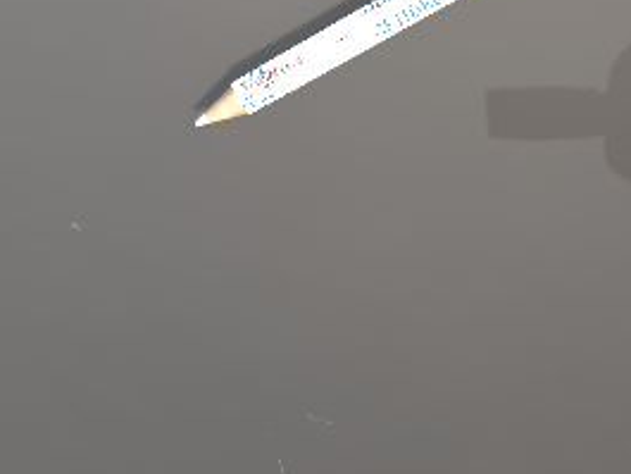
how far the pencil at (x=382, y=17) from the point at (x=148, y=225)
[a] 5.1 centimeters
[b] 11.2 centimeters
[c] 16.6 centimeters
[d] 7.6 centimeters

b

If I'm looking through this camera, how far away is the pencil at (x=382, y=17)?
[a] 7.0 centimeters
[b] 4.0 centimeters
[c] 21.3 centimeters
[d] 12.2 centimeters

c

farther from camera: the point at (x=227, y=439) than the point at (x=601, y=241)?
[a] Yes
[b] No

a

Hey, which is nearer the camera, the point at (x=110, y=370) or the point at (x=425, y=177)?
[a] the point at (x=110, y=370)
[b] the point at (x=425, y=177)

b

Estimate the camera's range to the point at (x=148, y=225).
[a] 9.3 centimeters
[b] 28.2 centimeters
[c] 16.2 centimeters
[d] 5.4 centimeters

b

How far away does the point at (x=110, y=282) sit from the point where this was shot?
[a] 30.2 centimeters
[b] 67.4 centimeters
[c] 45.1 centimeters
[d] 100.6 centimeters

a

How far off is the point at (x=327, y=132) from whoever took this picture?
[a] 25.2 centimeters
[b] 48.3 centimeters
[c] 92.6 centimeters

a

The point at (x=327, y=132) and the point at (x=227, y=439): distance?
[a] 56.7 centimeters
[b] 18.1 centimeters
[c] 26.5 centimeters
[d] 38.8 centimeters

b

